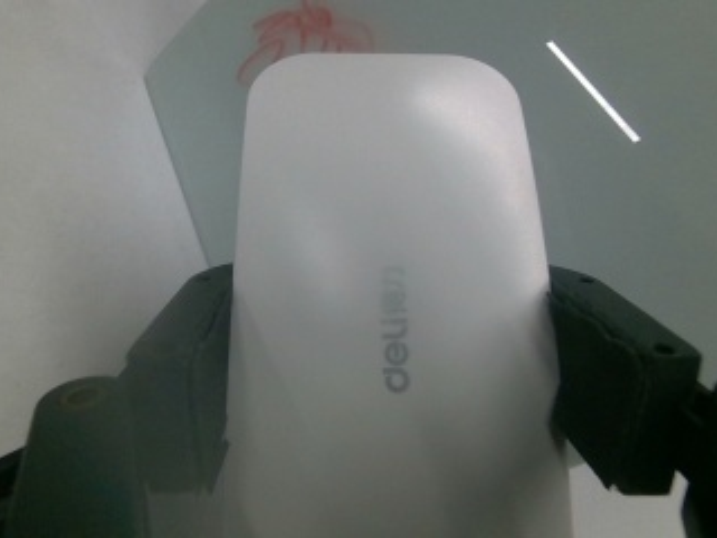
Looking through the camera, the eraser seen at (386, 279) is about 83 millimeters away.
Looking through the camera, the scribble seen at (305, 30) is about 171 millimeters away.
Looking through the camera, the spot at pixel (529, 205) is about 91 millimeters away.
Looking through the camera, the spot at pixel (337, 108) is about 88 millimeters away.
